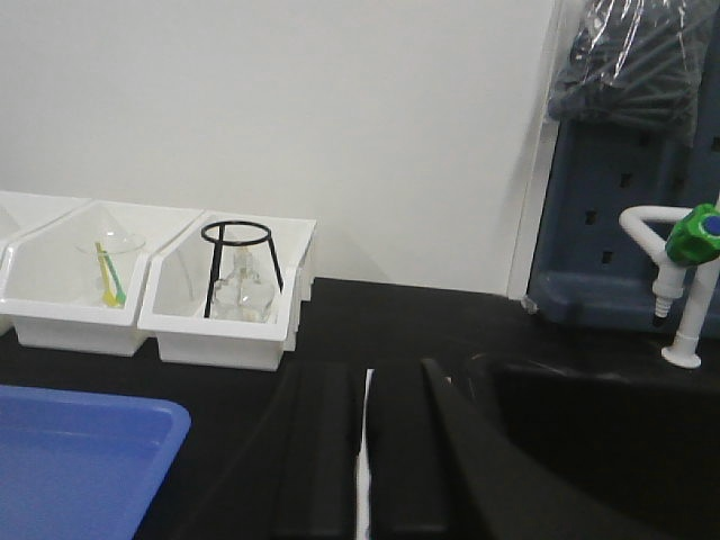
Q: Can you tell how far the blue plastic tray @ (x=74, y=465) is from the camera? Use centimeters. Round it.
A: 46cm
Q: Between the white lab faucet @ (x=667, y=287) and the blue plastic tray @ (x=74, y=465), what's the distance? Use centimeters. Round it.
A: 53cm
